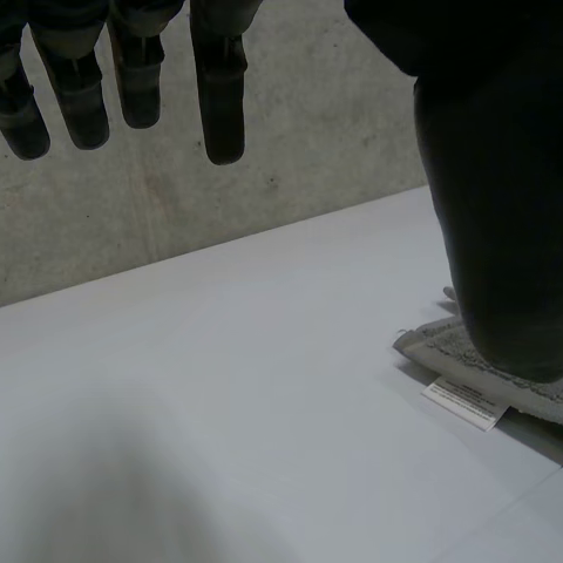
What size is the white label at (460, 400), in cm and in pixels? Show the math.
Physical size ≈ 4.4 cm
Opposite edges: (430, 385), (498, 419)
Size in pixels = √((498 - 430)² + (419 - 385)²) = 76 px
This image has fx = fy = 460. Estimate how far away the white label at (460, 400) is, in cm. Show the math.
Depth = focal length × physical size / size in pixels = 460 × 4.4 / 76 = 26.6 cm
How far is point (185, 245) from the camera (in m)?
0.69
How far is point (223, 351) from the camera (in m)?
0.39
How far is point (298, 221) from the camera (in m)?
0.78
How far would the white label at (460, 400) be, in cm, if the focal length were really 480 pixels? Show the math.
Depth = focal length × physical size / size in pixels = 480 × 4.4 / 76 = 27.8 cm
